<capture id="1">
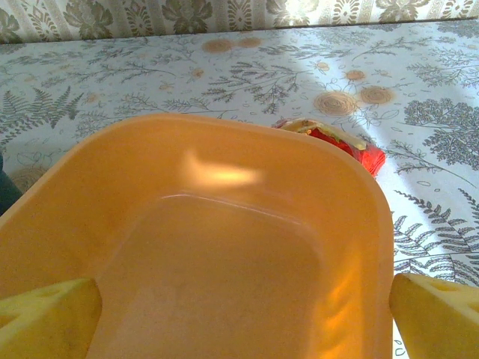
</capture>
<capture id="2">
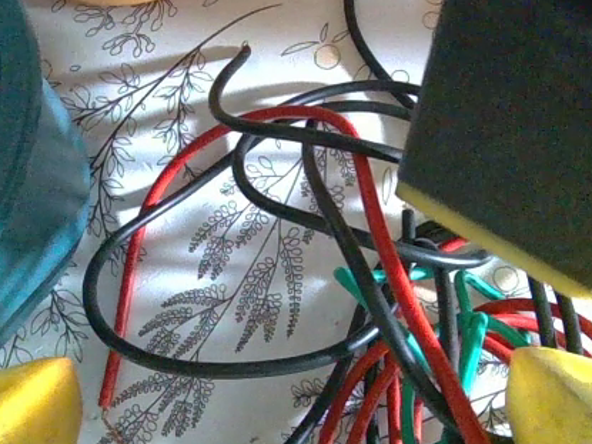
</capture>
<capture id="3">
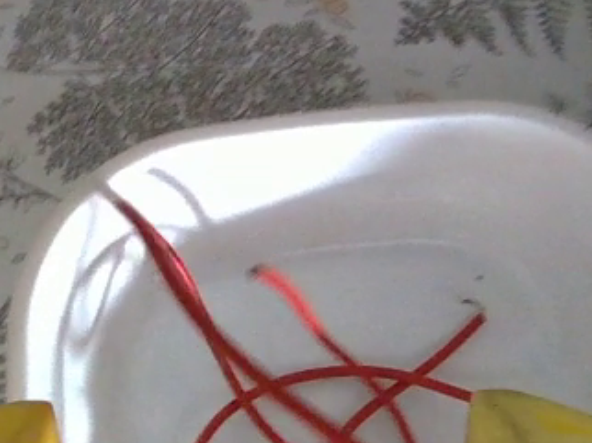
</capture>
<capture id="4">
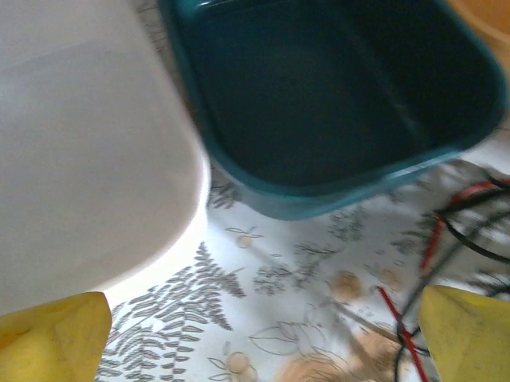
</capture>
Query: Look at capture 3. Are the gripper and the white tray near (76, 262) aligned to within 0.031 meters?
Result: no
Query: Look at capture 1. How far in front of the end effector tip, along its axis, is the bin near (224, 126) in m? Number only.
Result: 0.088
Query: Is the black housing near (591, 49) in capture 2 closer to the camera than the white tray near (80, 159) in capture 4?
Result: yes
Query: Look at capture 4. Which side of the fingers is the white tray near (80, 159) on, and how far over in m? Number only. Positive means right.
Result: -0.127
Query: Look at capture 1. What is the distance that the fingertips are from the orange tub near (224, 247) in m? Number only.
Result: 0.089
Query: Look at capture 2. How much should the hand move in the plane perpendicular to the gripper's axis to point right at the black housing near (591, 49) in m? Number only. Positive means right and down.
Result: [+0.026, -0.061]
